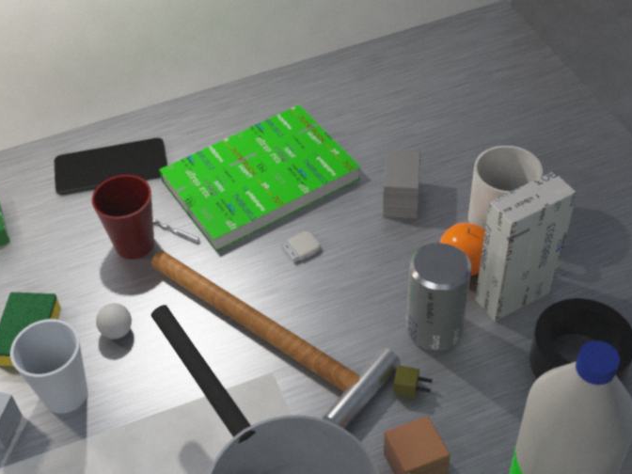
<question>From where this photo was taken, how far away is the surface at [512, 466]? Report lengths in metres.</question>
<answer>Close to 0.89 meters.</answer>
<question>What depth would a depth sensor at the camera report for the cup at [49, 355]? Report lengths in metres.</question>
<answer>I'd estimate 1.09 meters.</answer>
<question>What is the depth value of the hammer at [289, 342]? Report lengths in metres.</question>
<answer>Roughly 1.11 meters.</answer>
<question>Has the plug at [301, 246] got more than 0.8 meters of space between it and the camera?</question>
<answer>Yes.</answer>
